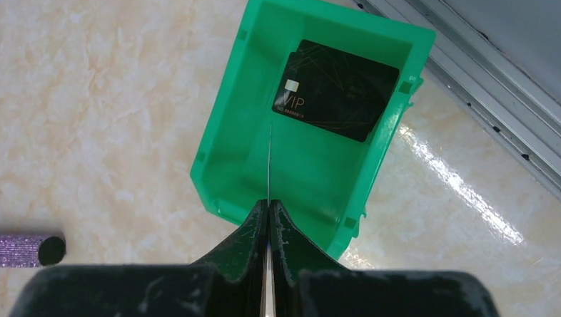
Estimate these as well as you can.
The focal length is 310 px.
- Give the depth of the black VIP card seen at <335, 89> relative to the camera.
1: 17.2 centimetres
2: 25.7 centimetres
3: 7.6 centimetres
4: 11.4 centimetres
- 2: 25.7 centimetres
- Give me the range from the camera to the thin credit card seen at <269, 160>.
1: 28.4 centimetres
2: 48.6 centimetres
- 1: 28.4 centimetres
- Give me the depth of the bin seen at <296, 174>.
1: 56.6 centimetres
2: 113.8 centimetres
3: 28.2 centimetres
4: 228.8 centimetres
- 3: 28.2 centimetres
